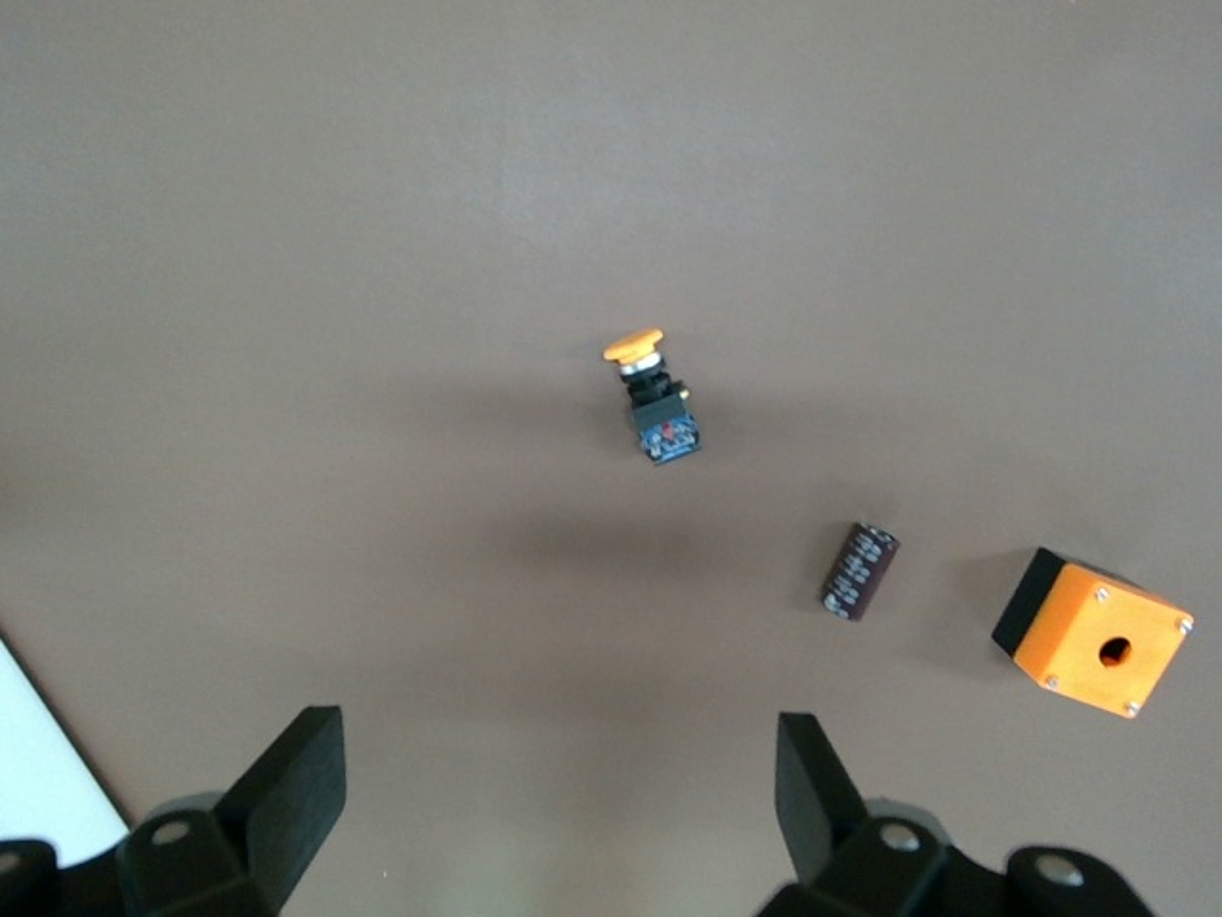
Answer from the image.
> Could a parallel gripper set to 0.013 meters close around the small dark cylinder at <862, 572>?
no
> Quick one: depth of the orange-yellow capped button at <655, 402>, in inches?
18.1 inches
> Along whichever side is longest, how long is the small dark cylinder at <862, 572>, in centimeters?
6.4 centimeters
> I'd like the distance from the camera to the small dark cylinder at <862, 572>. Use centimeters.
49.0 centimeters
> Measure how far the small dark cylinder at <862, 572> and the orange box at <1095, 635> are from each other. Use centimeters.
14.6 centimeters
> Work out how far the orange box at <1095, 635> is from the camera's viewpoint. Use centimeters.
46.2 centimeters
